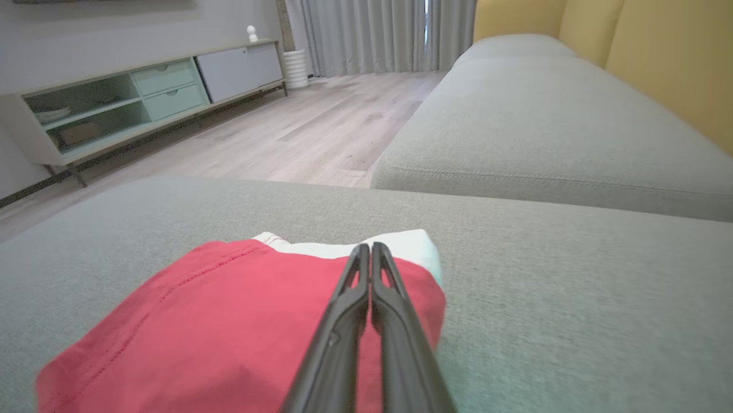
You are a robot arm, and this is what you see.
the wooden floor at x=320, y=125 depth estimate	1.858 m
the spot at pixel x=516, y=32 depth beyond the white waistband at x=401, y=244	1.883 m
closer: the spot at pixel x=507, y=120 or the low cabinet at x=142, y=91	the spot at pixel x=507, y=120
the spot at pixel x=676, y=328 camera distance	0.147 m
estimated depth of the spot at pixel x=562, y=121	0.463 m
closest to lens, the spot at pixel x=139, y=67 or the spot at pixel x=558, y=289	the spot at pixel x=558, y=289
